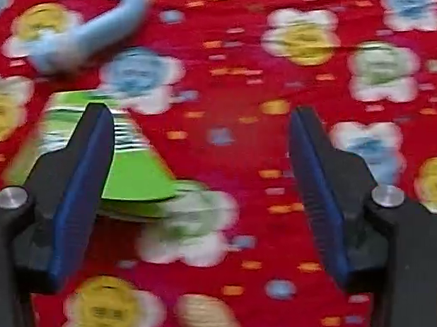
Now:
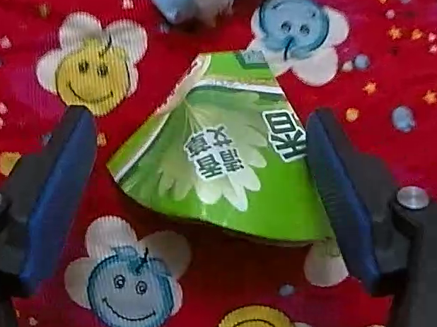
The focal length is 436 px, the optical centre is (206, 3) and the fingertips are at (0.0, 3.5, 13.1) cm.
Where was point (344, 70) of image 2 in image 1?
[174, 102]
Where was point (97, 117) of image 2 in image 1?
out of view
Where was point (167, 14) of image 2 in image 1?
[40, 69]
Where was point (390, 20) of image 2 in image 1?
[219, 61]
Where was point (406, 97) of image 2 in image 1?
[225, 120]
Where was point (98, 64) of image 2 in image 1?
out of view
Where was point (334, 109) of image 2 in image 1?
[162, 132]
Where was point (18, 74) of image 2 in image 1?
out of view
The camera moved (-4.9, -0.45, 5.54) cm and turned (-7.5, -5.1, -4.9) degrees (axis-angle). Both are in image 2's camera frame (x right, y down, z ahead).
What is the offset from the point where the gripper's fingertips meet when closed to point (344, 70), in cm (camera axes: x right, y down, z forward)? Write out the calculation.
In image 1: (174, 102)
Lens distortion: small
With the camera's turn undone = (174, 102) rotated by (7.5, 5.1, 4.9) degrees = (207, 42)
Shift in x = 207 - 344 = -137 px
Pixels from centre = 207 - 206 = 1 px
Depth = (focal length * move right - pixels from centre * move ahead) / shift = (436 * (-4.9) - 1 * 5.54) / (-137) = (-2136.4 - 5.54) / (-137) = -2141.94 / (-137) = 15.6 cm
Right of the camera: about 5.2 cm
Down from the camera: about 2.5 cm
From the fingertips = (right, down, depth) - fingertips = (5.2, 2.5, 15.6) - (0.0, 3.5, 13.1) = (5.2, -1.0, 2.5) cm
Is that point where the fingertips would close? no
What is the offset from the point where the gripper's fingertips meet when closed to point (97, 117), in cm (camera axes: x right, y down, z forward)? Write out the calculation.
In image 1: out of view, so can't triangulate
Depth: about 13.6 cm
Right of the camera: about -3.6 cm
Down from the camera: about 3.8 cm
From the fingertips = (right, down, depth) - fingertips = (-3.6, 3.8, 13.6) - (0.0, 3.5, 13.1) = (-3.6, 0.3, 0.5) cm
Is that point where the fingertips would close? maybe
